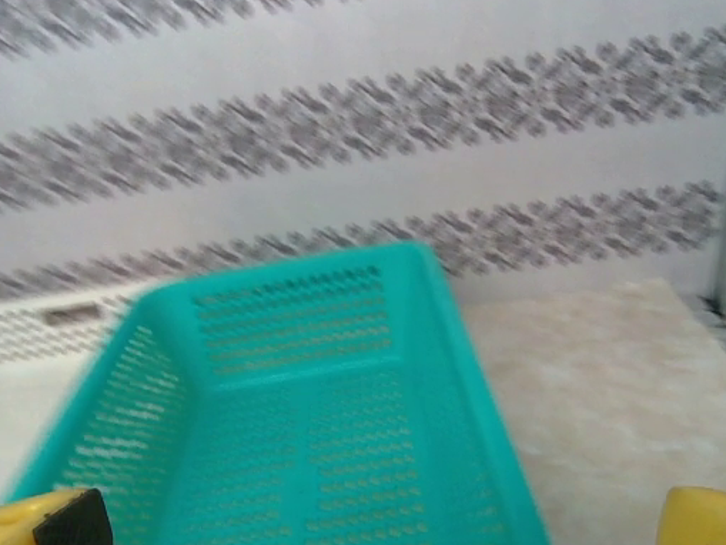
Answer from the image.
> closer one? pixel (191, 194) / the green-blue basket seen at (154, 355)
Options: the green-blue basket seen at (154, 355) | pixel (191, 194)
the green-blue basket seen at (154, 355)
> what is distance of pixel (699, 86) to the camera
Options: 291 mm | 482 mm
482 mm
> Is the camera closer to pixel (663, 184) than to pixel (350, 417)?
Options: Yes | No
No
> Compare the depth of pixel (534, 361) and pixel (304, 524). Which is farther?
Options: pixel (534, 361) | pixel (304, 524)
pixel (534, 361)
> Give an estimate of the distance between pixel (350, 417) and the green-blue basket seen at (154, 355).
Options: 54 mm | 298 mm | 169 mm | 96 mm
169 mm
